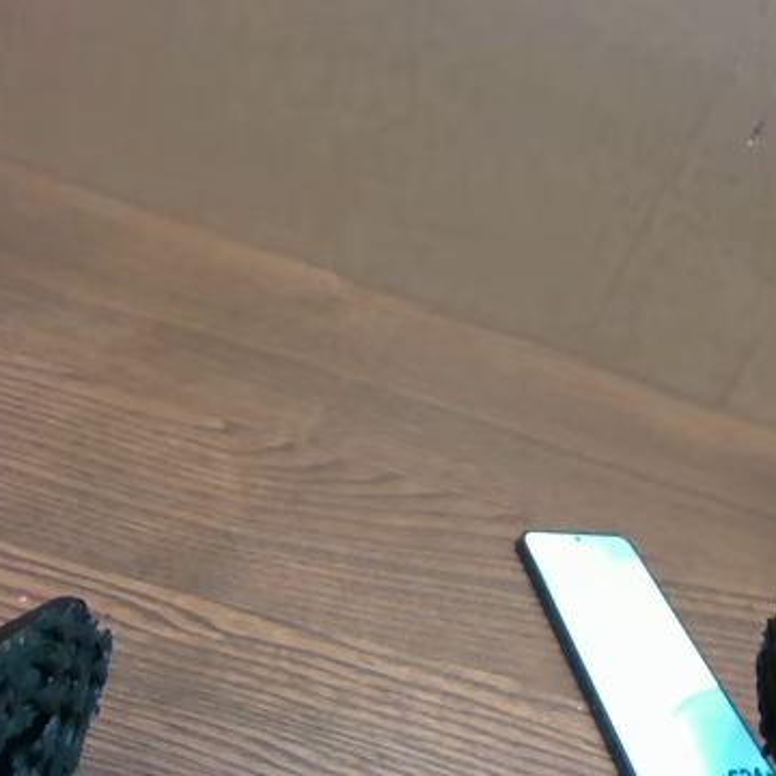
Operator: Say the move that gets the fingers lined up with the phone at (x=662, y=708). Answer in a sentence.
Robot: The horizontal and vertical correction to target the phone is 101 mm to the right and 198 mm down.
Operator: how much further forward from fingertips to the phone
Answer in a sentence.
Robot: The phone lies ahead of the gripper tips, along the gripper axis, by 151 mm.
